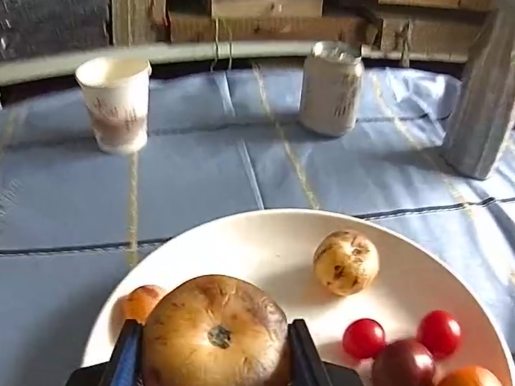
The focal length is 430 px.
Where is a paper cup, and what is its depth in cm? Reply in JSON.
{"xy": [114, 101], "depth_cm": 38.2}
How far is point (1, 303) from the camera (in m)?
0.287
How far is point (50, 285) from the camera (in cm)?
30.2
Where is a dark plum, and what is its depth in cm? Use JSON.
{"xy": [402, 368], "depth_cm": 21.0}
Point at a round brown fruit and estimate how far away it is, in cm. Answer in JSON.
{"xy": [216, 352], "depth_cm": 10.2}
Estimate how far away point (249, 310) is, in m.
0.111
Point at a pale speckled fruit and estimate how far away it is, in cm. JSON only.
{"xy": [345, 262], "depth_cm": 26.3}
